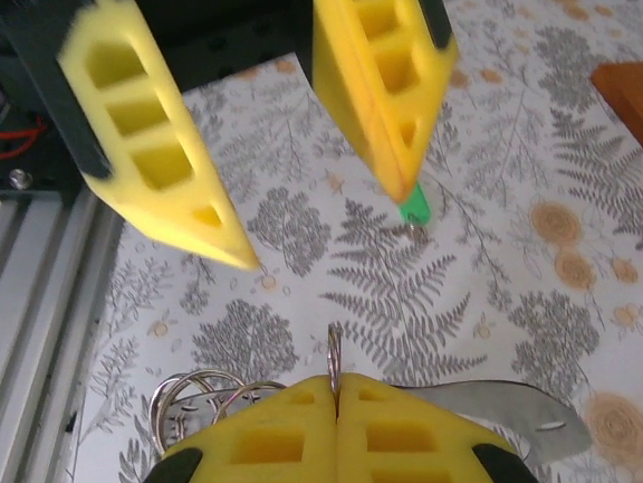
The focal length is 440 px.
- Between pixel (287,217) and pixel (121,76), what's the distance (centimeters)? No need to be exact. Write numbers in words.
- Twenty-two centimetres
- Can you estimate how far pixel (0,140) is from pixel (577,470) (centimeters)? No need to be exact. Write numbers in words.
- Forty-four centimetres
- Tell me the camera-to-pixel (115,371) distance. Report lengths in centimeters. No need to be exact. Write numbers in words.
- Twenty-five centimetres
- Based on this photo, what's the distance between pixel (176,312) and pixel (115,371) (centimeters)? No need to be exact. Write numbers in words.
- Five centimetres
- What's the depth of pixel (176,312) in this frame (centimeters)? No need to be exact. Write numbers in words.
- Twenty-seven centimetres
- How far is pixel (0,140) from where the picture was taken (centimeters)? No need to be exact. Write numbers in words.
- Thirty-two centimetres
